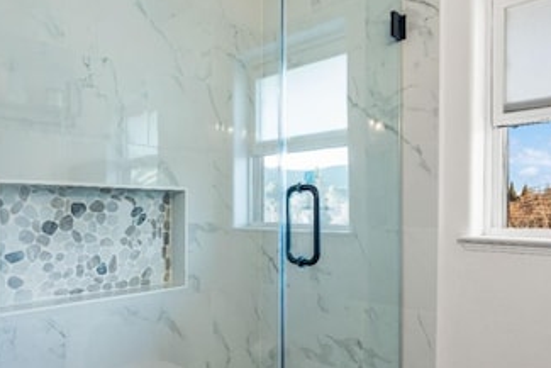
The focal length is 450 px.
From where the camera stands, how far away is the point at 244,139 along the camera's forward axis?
2073mm

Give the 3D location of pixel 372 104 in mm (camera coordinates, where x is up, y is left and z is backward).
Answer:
(309, -387, -1785)

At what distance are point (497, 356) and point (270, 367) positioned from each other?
0.95 meters

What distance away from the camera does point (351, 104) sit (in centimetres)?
176

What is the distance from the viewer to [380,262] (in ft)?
5.79

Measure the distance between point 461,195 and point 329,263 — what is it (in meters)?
0.55

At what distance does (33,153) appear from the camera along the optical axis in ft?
5.29

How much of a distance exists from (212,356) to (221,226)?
0.60m

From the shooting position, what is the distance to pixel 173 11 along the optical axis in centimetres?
198

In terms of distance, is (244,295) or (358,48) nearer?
(358,48)

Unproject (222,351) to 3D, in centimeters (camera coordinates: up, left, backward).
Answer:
(-79, 24, -210)

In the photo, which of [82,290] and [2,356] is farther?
[82,290]

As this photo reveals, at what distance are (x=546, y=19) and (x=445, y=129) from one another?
1.61ft

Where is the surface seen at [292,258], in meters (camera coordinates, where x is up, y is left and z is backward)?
(-0.29, -0.07, -1.71)

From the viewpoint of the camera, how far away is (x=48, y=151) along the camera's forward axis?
1646 millimetres

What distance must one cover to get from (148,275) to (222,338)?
46cm

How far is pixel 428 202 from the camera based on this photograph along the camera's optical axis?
1.70 meters

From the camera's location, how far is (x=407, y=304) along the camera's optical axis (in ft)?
5.73

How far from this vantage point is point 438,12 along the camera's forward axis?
5.60 ft

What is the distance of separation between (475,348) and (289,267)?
0.73 metres

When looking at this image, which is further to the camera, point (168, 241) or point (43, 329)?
point (168, 241)
